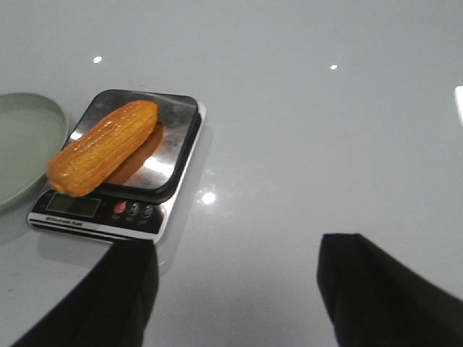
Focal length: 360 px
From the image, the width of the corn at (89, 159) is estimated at 4.5 cm.
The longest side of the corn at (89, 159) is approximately 13.5 cm.
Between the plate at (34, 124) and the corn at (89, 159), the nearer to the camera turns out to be the corn.
